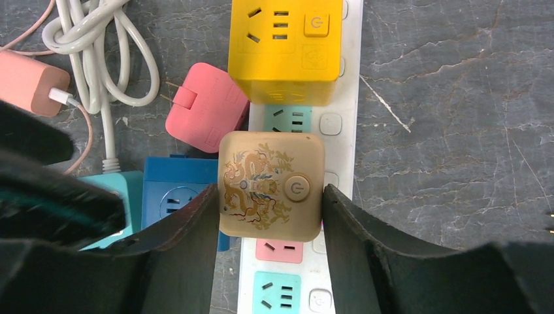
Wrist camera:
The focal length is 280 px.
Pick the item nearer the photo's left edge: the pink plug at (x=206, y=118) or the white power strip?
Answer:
The pink plug
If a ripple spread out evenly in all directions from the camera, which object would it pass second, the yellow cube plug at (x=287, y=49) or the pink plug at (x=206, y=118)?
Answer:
The pink plug
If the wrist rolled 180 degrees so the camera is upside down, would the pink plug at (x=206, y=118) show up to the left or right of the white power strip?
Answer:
Right
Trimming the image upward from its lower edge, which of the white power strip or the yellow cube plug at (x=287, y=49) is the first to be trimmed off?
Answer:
The white power strip
